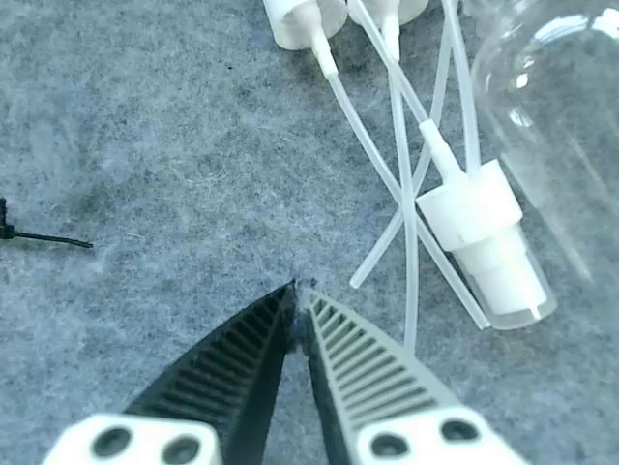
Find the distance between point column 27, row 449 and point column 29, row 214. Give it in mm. 80 mm.
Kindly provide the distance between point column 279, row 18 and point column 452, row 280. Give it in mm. 90 mm.
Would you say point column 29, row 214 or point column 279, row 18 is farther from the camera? Point column 29, row 214.
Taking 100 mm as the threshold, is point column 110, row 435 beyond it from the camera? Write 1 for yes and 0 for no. 0
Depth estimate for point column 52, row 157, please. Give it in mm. 149 mm.
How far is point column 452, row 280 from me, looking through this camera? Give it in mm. 126 mm.
